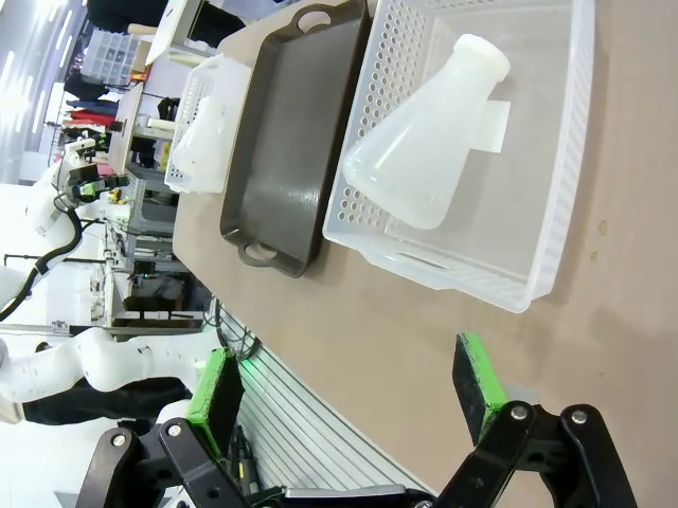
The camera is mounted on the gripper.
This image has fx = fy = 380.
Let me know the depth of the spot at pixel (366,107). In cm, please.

Roughly 35.2 cm.

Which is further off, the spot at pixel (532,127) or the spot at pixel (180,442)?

The spot at pixel (532,127).

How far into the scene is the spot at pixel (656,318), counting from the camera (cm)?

Roughly 20.4 cm.

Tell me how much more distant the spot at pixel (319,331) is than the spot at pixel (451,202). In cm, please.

Roughly 13.7 cm.

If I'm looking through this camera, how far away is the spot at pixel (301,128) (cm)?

Roughly 53.9 cm.

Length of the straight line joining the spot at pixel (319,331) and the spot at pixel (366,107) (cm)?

Roughly 27.9 cm.

